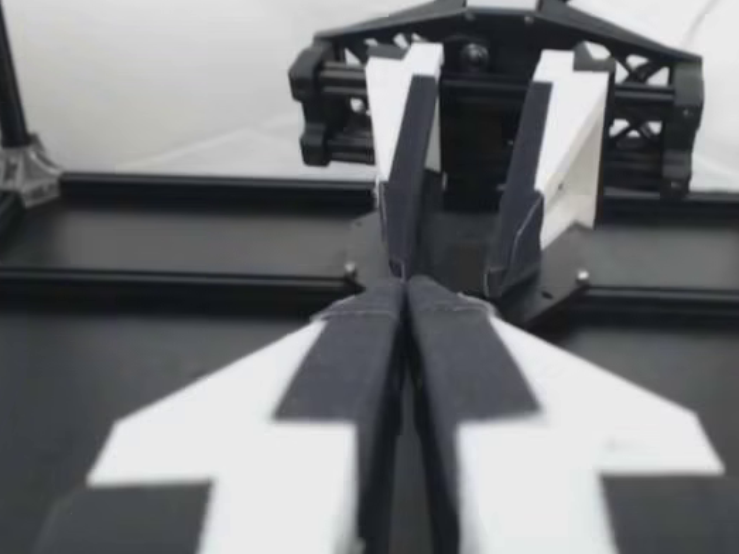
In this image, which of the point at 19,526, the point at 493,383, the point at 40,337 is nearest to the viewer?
the point at 493,383

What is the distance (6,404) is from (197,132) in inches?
12.93

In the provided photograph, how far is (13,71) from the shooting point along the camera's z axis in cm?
72.8

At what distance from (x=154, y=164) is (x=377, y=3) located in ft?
0.82

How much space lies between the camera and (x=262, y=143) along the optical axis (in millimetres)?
847

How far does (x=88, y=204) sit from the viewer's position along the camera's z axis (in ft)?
2.52

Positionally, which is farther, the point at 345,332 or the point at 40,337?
the point at 40,337

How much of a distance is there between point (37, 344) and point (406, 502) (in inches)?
11.31

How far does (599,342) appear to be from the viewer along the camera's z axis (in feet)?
2.12

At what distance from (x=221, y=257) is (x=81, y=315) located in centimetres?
11.1

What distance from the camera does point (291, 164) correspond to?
86.3 cm

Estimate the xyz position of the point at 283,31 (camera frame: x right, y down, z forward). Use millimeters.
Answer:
(-75, -214, 788)

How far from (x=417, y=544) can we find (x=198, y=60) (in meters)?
0.48

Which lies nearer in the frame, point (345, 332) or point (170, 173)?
point (345, 332)

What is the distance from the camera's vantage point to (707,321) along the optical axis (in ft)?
2.18

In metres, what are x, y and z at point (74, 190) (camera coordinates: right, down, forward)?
(-0.247, -0.073, 0.771)

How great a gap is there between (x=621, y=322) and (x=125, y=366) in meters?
0.35

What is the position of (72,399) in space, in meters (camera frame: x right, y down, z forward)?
(-0.191, 0.079, 0.594)

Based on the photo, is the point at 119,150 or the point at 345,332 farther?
the point at 119,150

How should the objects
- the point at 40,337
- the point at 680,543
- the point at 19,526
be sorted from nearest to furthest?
the point at 680,543
the point at 19,526
the point at 40,337

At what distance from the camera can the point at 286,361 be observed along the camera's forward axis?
8.5 centimetres

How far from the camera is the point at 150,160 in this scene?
83.5 centimetres

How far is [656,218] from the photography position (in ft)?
2.56
